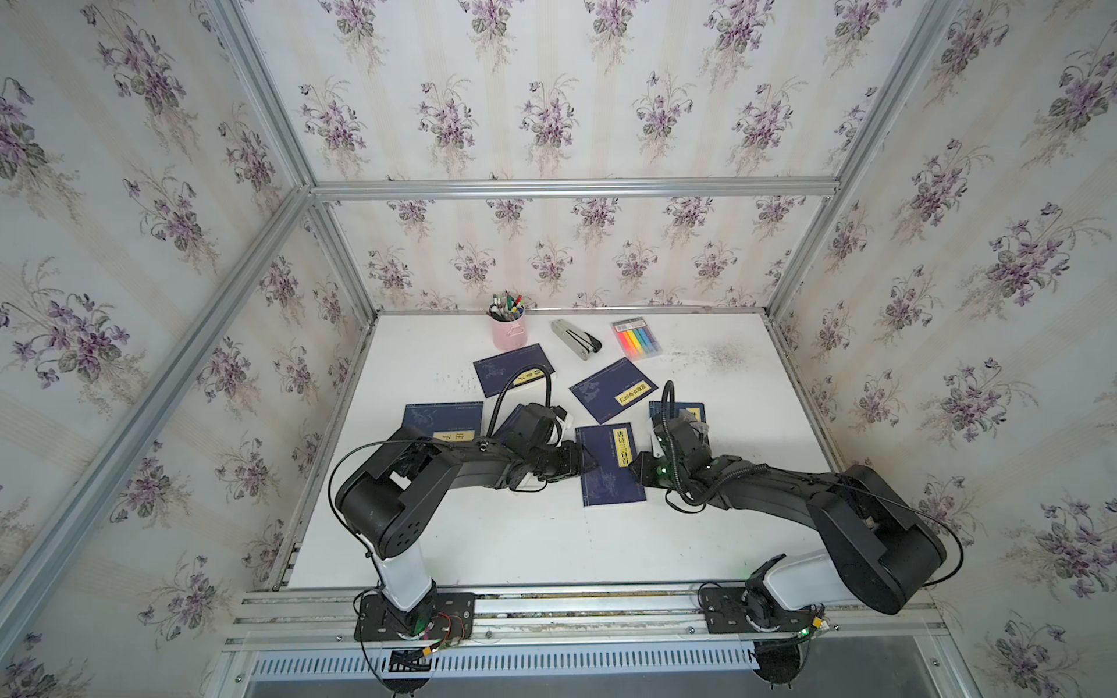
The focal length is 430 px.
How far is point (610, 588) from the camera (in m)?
0.781
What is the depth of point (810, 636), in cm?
71.2
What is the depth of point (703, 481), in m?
0.664
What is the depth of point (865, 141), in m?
0.886
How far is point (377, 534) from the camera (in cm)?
46.4
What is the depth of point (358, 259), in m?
1.133
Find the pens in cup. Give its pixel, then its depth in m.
(504, 308), 1.094 m
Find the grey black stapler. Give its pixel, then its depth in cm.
(579, 342), 113.5 cm
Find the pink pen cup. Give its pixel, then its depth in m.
(508, 335), 1.080 m
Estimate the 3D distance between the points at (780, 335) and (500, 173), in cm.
90.8
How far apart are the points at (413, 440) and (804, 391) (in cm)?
101.6
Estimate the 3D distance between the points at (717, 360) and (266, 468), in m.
1.061
